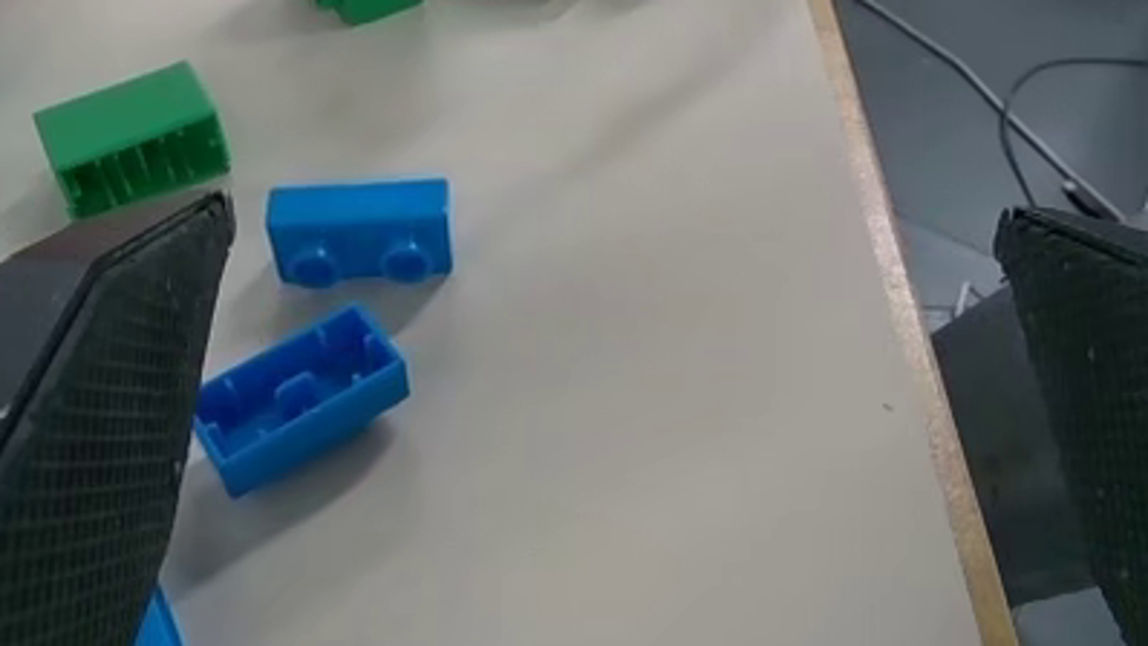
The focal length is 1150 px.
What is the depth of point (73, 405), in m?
0.068
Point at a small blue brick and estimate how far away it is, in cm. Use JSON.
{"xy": [347, 232], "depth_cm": 20.5}
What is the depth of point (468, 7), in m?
0.274
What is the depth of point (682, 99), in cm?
24.6
